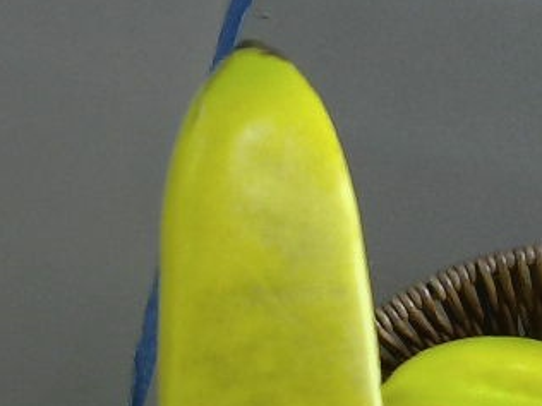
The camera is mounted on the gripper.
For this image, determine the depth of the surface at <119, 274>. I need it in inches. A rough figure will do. ~13 in
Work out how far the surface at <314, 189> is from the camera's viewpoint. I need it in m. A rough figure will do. ~0.13 m
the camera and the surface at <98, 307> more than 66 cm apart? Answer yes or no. no
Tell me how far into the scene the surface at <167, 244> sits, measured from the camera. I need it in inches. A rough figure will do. ~5 in
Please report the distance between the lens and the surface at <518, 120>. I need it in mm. ~324 mm
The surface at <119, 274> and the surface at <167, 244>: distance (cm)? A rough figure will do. ~21 cm
